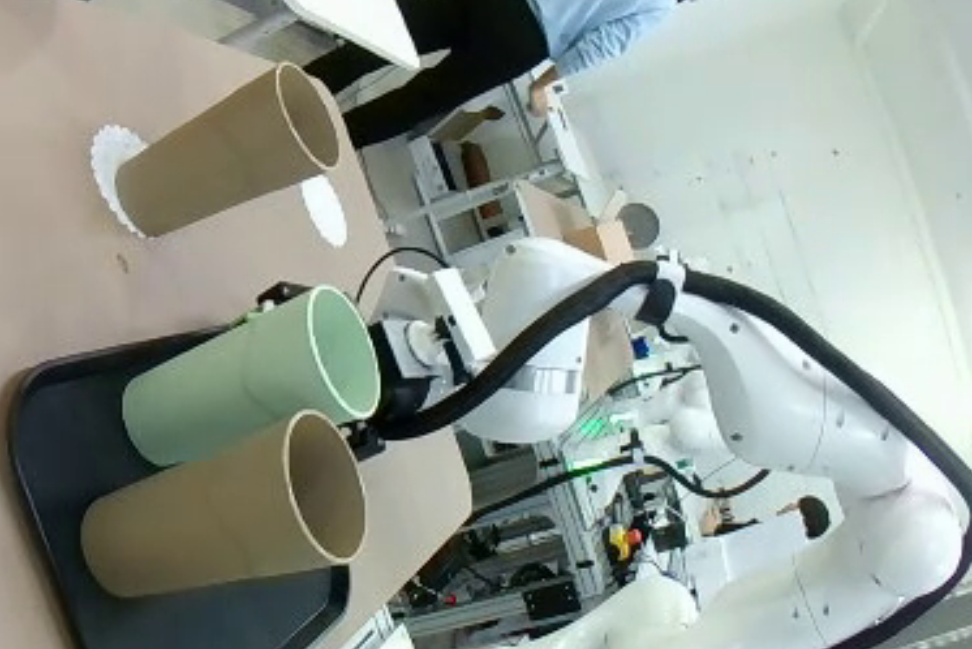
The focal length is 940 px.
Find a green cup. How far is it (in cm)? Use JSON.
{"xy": [300, 355], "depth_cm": 55.6}
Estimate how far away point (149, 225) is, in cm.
70.2
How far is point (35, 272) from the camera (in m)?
0.580
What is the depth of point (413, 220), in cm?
359.7
